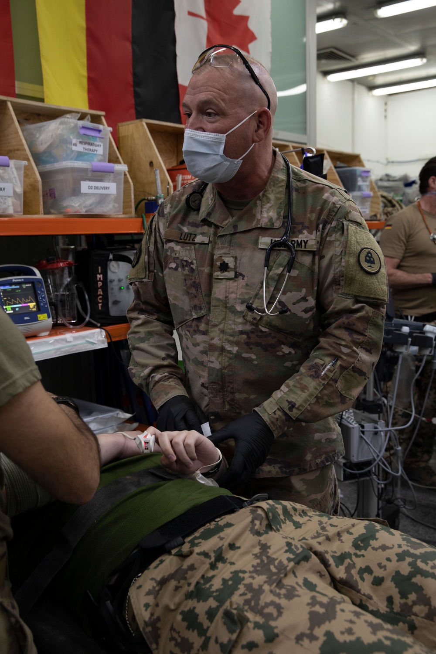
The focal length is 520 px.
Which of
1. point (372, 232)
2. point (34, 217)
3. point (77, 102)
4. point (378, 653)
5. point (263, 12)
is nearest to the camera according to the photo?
point (378, 653)

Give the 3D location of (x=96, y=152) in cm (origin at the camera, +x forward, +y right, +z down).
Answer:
(259, -60, -86)

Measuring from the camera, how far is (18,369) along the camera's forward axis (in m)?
0.79

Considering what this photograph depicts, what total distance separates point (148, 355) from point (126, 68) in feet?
8.62

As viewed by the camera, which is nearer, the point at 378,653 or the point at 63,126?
the point at 378,653

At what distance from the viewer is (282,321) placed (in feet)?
4.85

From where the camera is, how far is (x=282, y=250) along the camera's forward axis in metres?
1.50

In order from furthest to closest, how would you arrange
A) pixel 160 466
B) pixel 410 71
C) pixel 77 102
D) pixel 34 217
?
pixel 410 71 → pixel 77 102 → pixel 34 217 → pixel 160 466

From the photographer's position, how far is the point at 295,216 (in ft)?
4.93

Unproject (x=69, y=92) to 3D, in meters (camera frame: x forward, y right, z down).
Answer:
(3.19, -0.90, -1.42)

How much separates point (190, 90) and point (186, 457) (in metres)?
0.99

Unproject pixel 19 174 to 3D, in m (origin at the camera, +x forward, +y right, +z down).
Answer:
(2.31, -0.87, -0.67)

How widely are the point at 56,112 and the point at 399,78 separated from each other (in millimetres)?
10058

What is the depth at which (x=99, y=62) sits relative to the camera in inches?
132

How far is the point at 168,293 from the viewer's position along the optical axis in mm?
1646

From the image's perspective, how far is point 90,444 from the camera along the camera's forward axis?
3.07ft

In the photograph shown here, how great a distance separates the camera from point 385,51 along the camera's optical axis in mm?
8938

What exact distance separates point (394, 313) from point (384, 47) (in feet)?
23.8

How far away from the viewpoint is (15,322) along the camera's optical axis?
231 centimetres

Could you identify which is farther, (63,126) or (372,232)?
(372,232)

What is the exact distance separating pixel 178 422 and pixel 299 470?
0.39 m

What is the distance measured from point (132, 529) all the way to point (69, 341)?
1.38m

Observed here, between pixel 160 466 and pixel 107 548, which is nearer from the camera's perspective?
pixel 107 548
